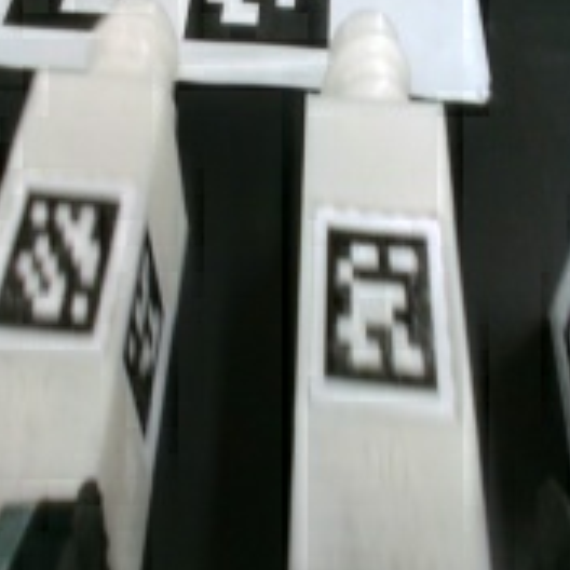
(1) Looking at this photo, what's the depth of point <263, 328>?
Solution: roughly 129 mm
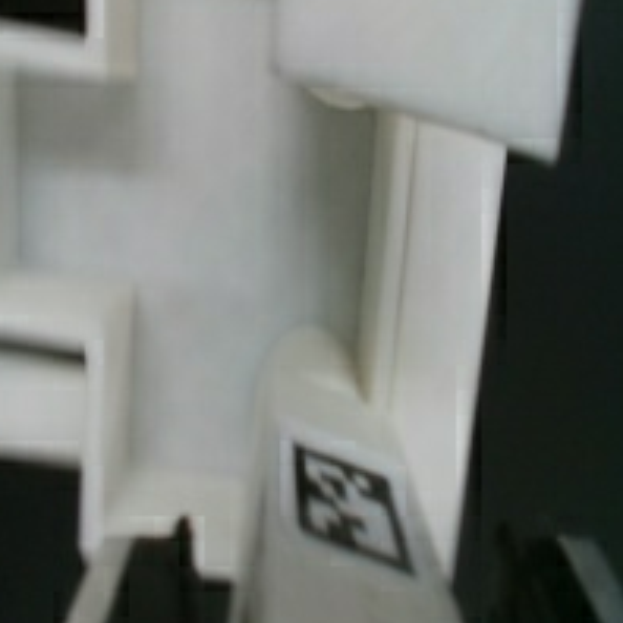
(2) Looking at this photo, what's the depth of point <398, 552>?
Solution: roughly 87 mm
